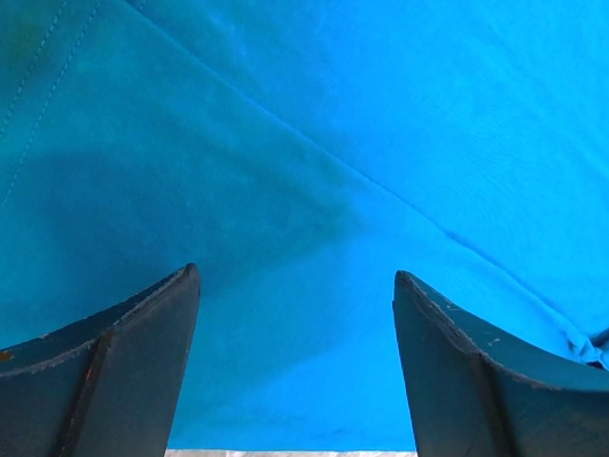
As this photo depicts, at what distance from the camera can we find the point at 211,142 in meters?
0.15

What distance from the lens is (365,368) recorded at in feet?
0.74

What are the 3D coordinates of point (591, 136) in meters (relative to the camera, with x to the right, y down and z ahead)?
(0.179, -0.057, 0.273)

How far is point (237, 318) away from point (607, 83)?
26.0 centimetres

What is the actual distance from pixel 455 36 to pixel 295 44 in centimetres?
8.2

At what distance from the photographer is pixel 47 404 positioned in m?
0.07

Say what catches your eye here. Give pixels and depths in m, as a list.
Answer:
- cloth (349,85): 0.176 m

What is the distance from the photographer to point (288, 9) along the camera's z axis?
0.508 feet

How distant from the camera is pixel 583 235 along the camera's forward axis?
304mm

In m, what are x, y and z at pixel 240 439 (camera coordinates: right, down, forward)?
(-0.028, 0.092, 0.197)

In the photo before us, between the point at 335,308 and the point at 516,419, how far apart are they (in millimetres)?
146

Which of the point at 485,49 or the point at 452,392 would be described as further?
the point at 485,49

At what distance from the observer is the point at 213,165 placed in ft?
0.52

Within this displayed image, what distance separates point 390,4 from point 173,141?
0.10 m

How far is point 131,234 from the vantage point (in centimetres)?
14.9

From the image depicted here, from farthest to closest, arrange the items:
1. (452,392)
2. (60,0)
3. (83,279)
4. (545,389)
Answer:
(83,279) → (60,0) → (452,392) → (545,389)

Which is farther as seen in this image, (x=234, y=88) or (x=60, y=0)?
(x=234, y=88)

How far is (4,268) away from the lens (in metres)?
0.13
